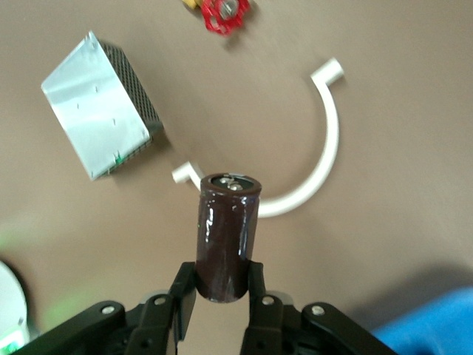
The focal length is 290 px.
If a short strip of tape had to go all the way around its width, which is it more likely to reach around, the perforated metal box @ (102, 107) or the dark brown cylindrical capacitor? The dark brown cylindrical capacitor.
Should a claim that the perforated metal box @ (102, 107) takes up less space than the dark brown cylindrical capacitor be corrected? Yes.
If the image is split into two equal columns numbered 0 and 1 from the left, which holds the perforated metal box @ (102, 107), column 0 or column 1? Column 0.
